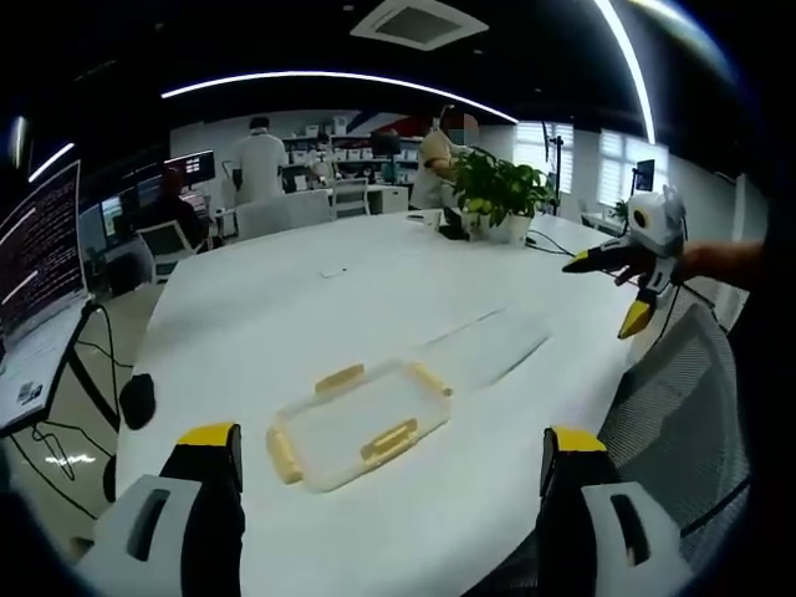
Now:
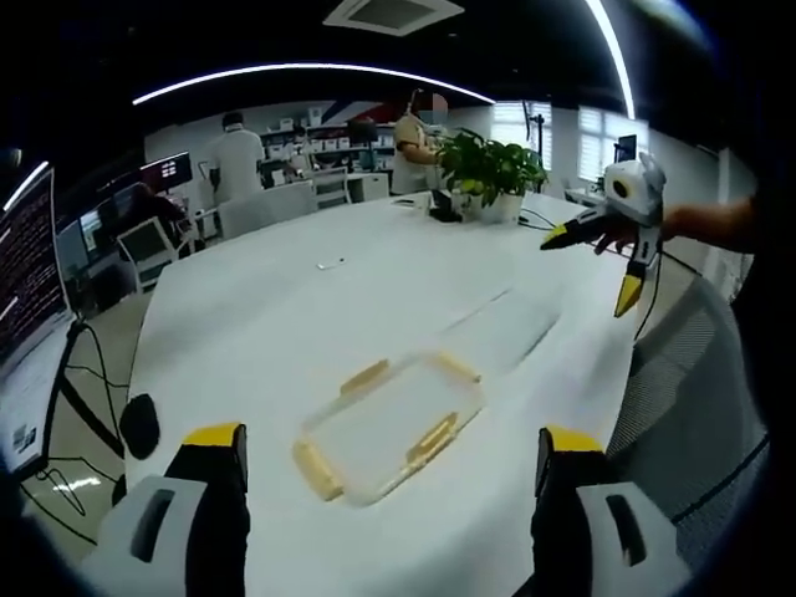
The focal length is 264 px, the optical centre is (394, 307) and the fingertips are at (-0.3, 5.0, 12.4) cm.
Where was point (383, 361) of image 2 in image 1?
[359, 365]
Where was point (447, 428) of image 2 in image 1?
[405, 433]
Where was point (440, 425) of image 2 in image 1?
[397, 429]
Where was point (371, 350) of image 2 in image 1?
[354, 355]
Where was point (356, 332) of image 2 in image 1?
[343, 338]
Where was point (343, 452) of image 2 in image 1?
[309, 443]
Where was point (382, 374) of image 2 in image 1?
[357, 379]
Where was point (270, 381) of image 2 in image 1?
[260, 374]
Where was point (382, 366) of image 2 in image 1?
[357, 370]
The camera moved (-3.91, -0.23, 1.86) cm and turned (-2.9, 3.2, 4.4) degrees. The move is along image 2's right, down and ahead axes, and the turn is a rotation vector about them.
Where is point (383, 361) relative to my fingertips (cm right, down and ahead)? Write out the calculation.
Same point in image 1: (359, 365)
Lens distortion: small
With the camera's turn undone = (359, 365) rotated by (2.9, -3.2, -4.4) degrees = (348, 355)
Parallax in x = 348 − 383 = -35 px
Pixels from centre = 348 − 394 = -46 px
Depth = (focal length × move right − pixels from centre × move ahead) ÷ parallax = (264 × (-3.91) − (-46) × 1.86) ÷ (-35) = (-1032.24 − (-85.56)) ÷ (-35) = -946.68 ÷ (-35) = 27.0 cm
Right of the camera = (x − centre x) × depth ÷ focal length = (383 − 394) × 27.0 ÷ 264 = -1.1 cm
Down from the camera = (y − centre y) × depth ÷ focal length = (361 − 307) × 27.0 ÷ 264 = 5.5 cm
Offset = (right, down, depth) − fingertips = (-1.1, 5.5, 27.0) − (-0.3, 5.0, 12.4) = (-0.8, 0.5, 14.6) cm
Between the fingers? no
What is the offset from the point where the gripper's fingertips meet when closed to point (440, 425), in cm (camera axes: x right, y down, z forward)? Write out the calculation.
Same point in image 1: (397, 429)
Lens distortion: small
With the camera's turn undone = (397, 429) rotated by (2.9, -3.2, -4.4) degrees = (391, 413)
Parallax in x = 391 − 440 = -49 px
Pixels from centre = 391 − 394 = -3 px
Depth = (focal length × move right − pixels from centre × move ahead) ÷ parallax = (264 × (-3.91) − (-3) × 1.86) ÷ (-49) = (-1032.24 − (-5.58)) ÷ (-49) = -1026.66 ÷ (-49) = 21.0 cm
Right of the camera ≈ 4.0 cm
Down from the camera ≈ 10.3 cm
Offset = (right, down, depth) − fingertips = (4.0, 10.3, 21.0) − (-0.3, 5.0, 12.4) = (4.3, 5.3, 8.6) cm
Between the fingers? no
